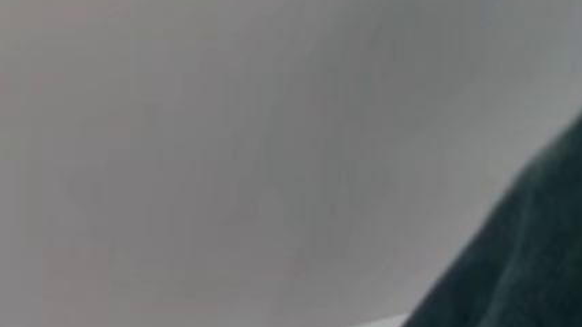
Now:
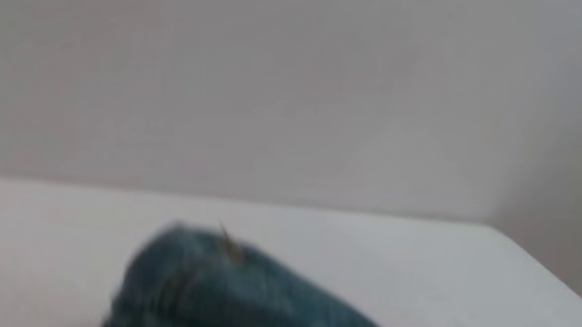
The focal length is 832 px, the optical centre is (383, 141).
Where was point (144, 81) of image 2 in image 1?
[474, 198]
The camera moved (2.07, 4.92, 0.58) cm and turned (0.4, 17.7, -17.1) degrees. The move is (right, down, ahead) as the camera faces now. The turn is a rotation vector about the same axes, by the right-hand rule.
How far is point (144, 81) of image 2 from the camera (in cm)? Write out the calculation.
Same point in image 1: (474, 198)
Lens distortion: small
With the camera's turn undone = (474, 198) rotated by (-0.4, -17.7, 17.1) degrees = (196, 191)
Shift in y = 191 − 81 = 110 px
Pixels from centre = 191 − 141 = 50 px
Depth = (focal length × move down − pixels from centre × move ahead) / shift = (832 × 4.92 − 50 × 0.58) / 110 = (4093.44 − 29) / 110 = 4064.44 / 110 = 36.9 cm
